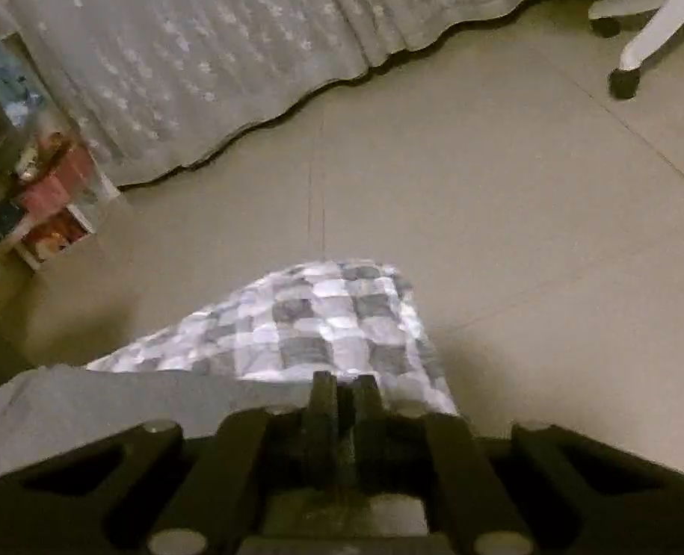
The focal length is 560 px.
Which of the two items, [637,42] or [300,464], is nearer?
[300,464]

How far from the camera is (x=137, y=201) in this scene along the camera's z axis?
1.715 meters

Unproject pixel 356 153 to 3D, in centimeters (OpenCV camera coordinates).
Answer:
(3.2, -28.0, 123.6)

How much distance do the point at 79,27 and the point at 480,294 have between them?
1.421 m

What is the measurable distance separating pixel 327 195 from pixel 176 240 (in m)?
0.438

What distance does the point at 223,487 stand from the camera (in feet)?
0.232

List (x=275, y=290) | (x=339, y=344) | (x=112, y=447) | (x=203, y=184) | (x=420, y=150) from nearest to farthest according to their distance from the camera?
(x=112, y=447), (x=339, y=344), (x=275, y=290), (x=420, y=150), (x=203, y=184)

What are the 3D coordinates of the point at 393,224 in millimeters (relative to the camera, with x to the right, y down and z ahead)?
(90, -92, 965)

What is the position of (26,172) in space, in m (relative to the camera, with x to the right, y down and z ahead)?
(-1.046, -0.339, 1.607)

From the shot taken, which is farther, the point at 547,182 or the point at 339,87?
the point at 339,87

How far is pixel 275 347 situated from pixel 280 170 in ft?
3.935

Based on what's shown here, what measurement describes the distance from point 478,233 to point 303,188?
0.507m

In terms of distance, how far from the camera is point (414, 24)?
1.440 m

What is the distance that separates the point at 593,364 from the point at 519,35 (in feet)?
3.469

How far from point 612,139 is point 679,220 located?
0.248 meters

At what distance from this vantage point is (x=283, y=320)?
0.222m

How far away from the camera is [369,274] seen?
25.3 centimetres

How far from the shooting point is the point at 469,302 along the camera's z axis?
0.742 m

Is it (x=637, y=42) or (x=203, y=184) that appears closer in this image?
(x=637, y=42)

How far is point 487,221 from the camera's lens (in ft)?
2.778

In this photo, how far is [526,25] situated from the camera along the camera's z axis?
134.8 centimetres

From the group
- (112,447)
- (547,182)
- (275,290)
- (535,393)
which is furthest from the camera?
(547,182)

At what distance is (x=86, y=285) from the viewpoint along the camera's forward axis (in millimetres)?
1427
